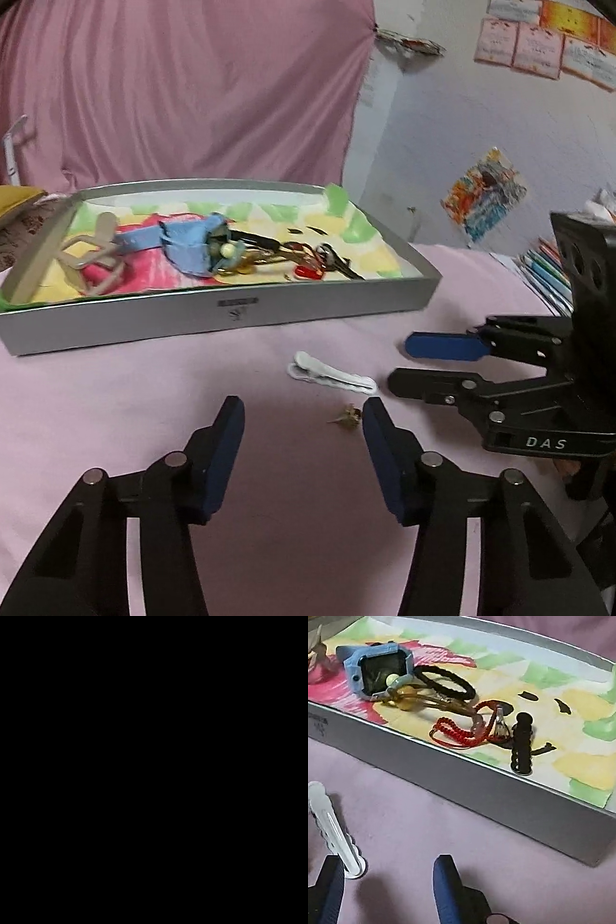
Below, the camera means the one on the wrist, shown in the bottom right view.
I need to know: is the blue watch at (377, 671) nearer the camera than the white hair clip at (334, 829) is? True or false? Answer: false
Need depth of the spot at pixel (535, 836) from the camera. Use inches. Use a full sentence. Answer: The spot at pixel (535, 836) has a depth from the camera of 5.9 in.
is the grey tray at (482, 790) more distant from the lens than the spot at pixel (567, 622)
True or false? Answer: false
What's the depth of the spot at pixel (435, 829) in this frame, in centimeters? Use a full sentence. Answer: The depth of the spot at pixel (435, 829) is 15.4 cm.
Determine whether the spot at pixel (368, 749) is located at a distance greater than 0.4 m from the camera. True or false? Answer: false
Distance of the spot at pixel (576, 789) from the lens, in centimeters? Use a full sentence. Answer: The estimated depth of the spot at pixel (576, 789) from the camera is 17.6 cm.
